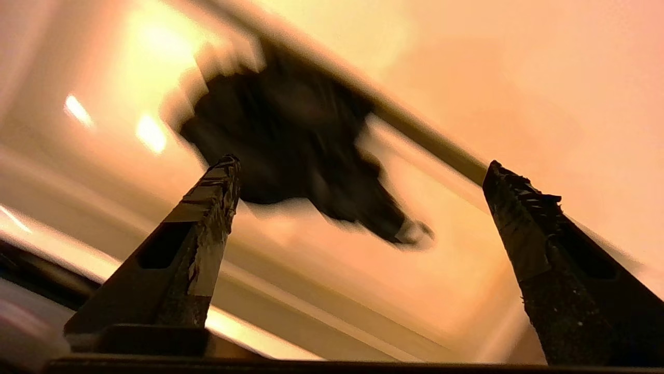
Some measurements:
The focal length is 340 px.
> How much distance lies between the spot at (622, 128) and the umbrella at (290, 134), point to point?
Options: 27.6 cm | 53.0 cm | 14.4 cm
27.6 cm
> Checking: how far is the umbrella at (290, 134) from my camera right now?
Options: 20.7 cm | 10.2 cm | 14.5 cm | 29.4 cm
29.4 cm
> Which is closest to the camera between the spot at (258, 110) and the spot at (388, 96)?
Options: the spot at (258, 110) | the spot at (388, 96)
the spot at (388, 96)
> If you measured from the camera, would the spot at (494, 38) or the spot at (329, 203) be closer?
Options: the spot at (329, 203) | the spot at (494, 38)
the spot at (494, 38)
